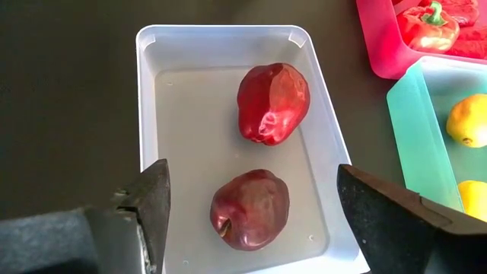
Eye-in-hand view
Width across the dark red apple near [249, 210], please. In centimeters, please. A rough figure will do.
8 centimeters
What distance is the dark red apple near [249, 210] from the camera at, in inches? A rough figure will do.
8 inches
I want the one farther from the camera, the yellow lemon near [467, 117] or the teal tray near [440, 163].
the yellow lemon
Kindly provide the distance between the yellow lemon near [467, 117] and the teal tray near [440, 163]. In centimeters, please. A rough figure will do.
11 centimeters
